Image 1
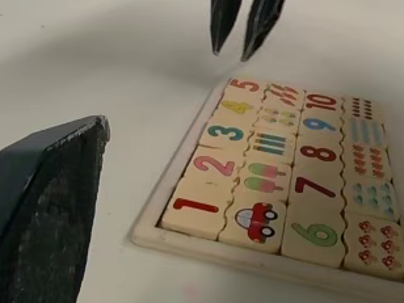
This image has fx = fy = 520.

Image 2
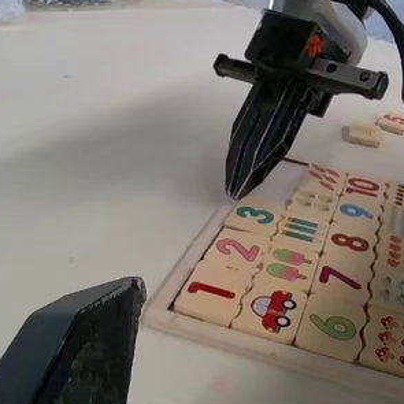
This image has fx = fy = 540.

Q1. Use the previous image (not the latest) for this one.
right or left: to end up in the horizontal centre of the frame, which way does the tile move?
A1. left

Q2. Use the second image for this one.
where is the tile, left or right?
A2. right

